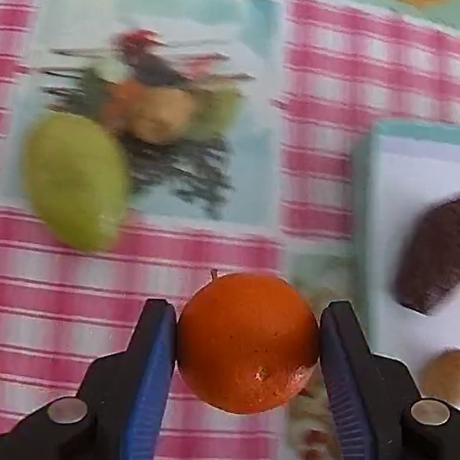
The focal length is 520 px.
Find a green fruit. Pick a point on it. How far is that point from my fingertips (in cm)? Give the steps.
Where the fingertips would meet: at (240, 311), depth ≈ 13.1 cm
Green fruit: at (76, 185), depth ≈ 17.1 cm
Forward = object depth - fingertip depth = 17.1 - 13.1 = 4.0 cm
Right of the fingertips ≈ -5.6 cm
Down from the fingertips ≈ -3.2 cm
Straight-line distance = √(forward² + right² + down²) = √(4.0² + (-5.6)² + (-3.2)²) = 7.6 cm
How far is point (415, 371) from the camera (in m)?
0.209
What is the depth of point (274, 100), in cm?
23.8
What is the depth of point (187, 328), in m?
0.111
